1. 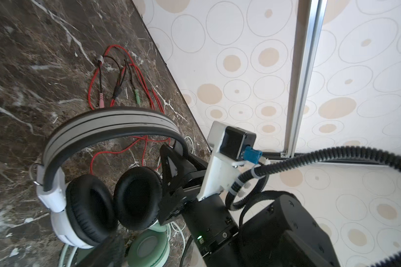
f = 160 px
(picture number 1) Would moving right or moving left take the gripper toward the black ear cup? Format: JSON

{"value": "left"}

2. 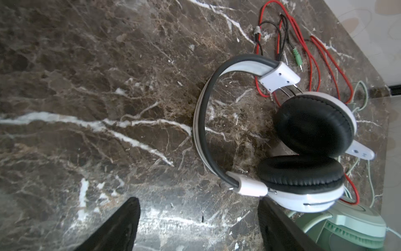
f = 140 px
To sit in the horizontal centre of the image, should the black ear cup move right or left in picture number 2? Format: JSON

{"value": "left"}

